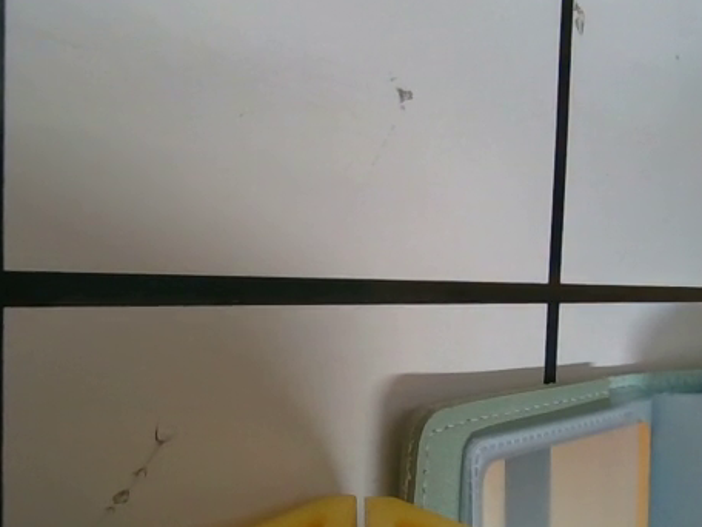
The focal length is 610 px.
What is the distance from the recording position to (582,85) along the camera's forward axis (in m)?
0.128

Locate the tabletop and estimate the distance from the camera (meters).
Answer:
[248,130], 0.083 meters

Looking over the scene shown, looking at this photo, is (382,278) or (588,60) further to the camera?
(588,60)

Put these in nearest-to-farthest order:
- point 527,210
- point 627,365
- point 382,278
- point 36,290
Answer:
point 36,290, point 382,278, point 527,210, point 627,365

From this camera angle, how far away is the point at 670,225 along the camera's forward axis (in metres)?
0.150

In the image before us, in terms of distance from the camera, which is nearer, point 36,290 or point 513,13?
point 36,290

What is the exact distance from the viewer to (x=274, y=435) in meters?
0.086

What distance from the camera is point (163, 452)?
0.252 ft

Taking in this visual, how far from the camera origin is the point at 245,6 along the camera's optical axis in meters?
0.083

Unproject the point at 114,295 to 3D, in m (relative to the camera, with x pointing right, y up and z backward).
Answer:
(-0.028, -0.004, -0.073)

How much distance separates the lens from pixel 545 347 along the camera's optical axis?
0.122 metres

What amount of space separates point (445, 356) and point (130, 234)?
5.7 cm

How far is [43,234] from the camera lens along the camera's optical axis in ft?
0.226

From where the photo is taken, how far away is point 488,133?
11.1 centimetres

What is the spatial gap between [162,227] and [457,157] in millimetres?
53

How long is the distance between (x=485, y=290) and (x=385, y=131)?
0.115ft

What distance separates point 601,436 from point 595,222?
45mm

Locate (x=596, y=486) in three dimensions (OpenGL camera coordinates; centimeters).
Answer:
(5.0, -4.5, -12.0)
